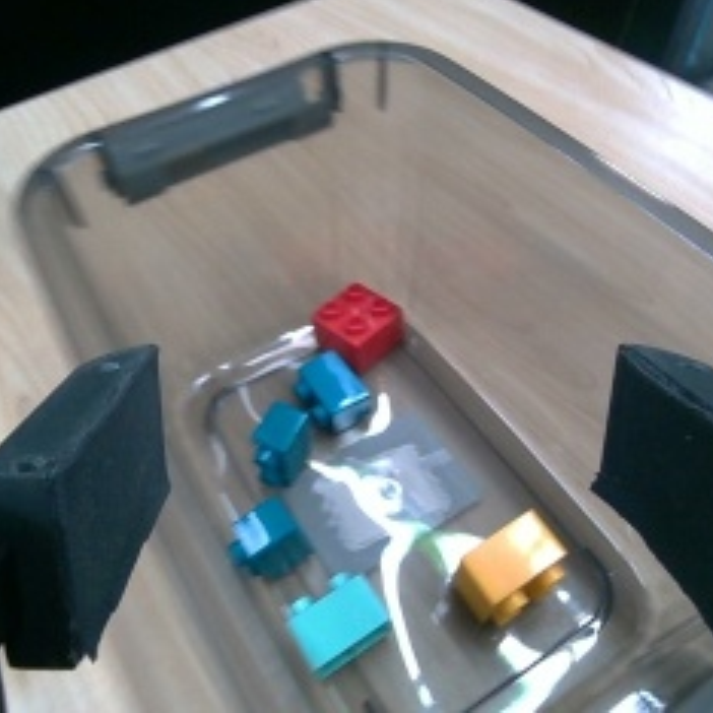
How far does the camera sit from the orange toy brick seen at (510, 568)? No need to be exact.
0.22 m
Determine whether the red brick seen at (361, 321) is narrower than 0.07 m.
yes
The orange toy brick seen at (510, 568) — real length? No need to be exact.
0.04 m
